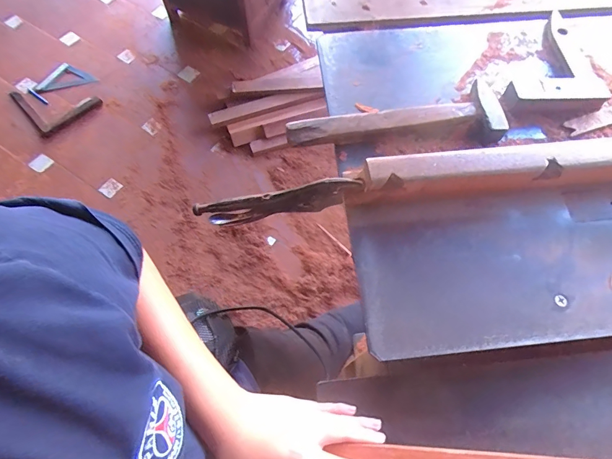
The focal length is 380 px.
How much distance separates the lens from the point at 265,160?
1470 mm

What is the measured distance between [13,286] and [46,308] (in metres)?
0.018

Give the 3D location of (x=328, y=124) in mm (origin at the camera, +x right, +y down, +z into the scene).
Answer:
(30, -139, 501)

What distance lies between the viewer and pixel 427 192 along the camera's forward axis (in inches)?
18.32

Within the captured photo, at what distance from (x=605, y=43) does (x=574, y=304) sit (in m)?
0.465

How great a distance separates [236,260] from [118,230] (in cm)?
97.4

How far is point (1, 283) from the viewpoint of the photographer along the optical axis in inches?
7.00

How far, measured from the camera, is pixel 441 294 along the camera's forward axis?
0.424 m

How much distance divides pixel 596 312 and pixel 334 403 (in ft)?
1.006

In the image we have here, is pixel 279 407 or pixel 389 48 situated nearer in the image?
pixel 279 407

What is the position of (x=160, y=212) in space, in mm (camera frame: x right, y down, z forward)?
(-510, -60, 1321)

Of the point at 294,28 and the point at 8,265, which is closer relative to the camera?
the point at 8,265

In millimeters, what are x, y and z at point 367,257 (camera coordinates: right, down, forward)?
(71, 32, 440)

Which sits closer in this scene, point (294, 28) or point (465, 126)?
point (465, 126)

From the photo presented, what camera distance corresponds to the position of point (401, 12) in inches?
25.41

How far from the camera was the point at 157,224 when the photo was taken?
4.234 feet

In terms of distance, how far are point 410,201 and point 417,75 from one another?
23.6 centimetres

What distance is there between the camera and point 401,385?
0.423m

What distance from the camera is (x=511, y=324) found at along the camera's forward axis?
0.409 m

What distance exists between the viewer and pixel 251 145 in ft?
4.816

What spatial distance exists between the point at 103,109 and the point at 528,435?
1.734 meters

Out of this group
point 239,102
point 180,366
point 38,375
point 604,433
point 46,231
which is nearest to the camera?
point 38,375

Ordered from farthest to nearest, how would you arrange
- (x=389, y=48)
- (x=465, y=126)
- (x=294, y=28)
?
(x=294, y=28)
(x=389, y=48)
(x=465, y=126)
